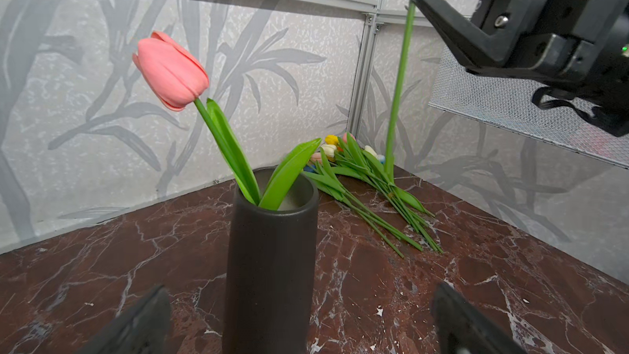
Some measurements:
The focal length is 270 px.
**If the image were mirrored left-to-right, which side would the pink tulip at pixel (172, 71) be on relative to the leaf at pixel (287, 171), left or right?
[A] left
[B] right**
B

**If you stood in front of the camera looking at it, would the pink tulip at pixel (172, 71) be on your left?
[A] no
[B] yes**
A

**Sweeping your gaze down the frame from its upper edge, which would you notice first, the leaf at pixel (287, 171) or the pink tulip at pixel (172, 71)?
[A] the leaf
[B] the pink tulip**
B

